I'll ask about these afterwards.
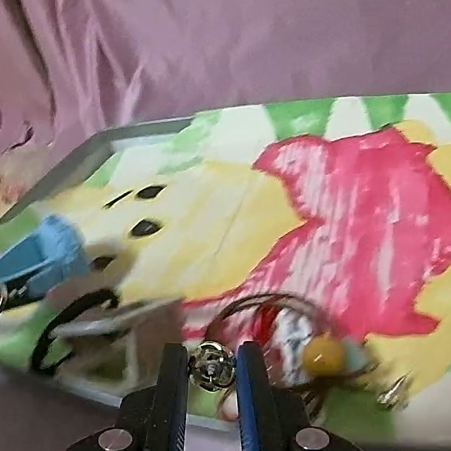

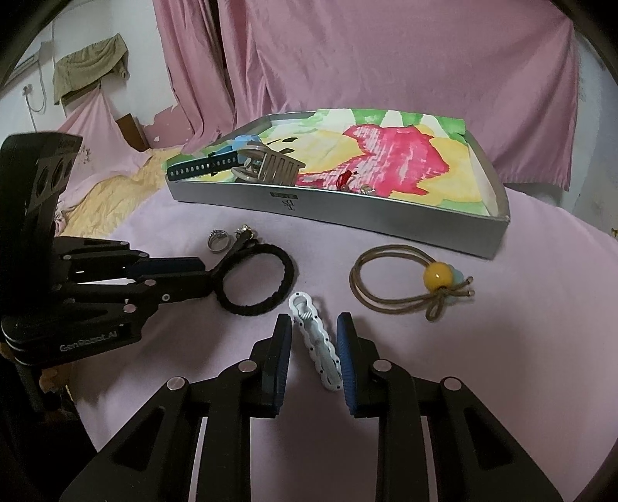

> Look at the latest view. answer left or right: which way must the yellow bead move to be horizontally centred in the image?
left
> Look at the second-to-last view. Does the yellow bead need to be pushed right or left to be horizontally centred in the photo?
left
